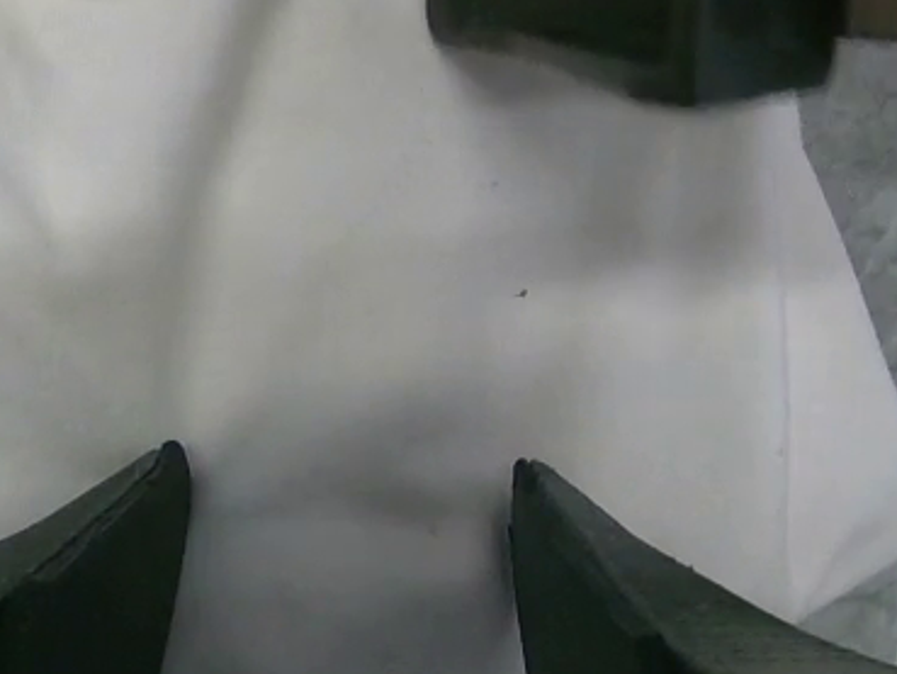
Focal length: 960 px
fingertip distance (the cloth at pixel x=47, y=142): 7.2 cm.
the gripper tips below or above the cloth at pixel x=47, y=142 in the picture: Below.
